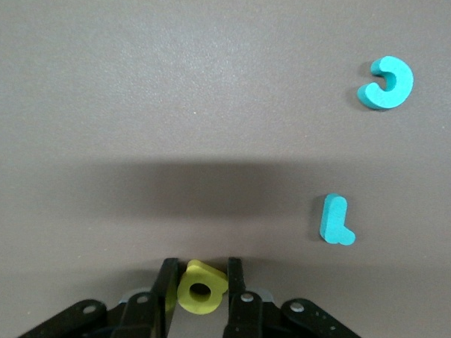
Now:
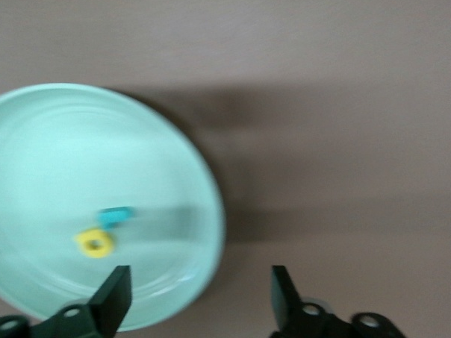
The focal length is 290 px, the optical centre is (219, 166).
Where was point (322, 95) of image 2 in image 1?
out of view
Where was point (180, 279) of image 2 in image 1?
out of view
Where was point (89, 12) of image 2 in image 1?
out of view
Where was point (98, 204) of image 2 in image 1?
out of view
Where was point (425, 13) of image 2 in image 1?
out of view
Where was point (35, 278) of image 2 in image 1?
out of view
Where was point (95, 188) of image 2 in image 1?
out of view
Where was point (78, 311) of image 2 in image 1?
on the gripper
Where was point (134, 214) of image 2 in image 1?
out of view
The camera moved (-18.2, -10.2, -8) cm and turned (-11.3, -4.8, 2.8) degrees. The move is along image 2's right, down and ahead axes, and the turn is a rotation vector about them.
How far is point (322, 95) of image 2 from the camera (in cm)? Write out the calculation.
In image 1: out of view, so can't triangulate
Depth by eye ≈ 19.2 cm
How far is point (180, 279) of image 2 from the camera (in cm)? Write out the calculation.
In image 1: out of view, so can't triangulate
Depth by eye ≈ 22.8 cm
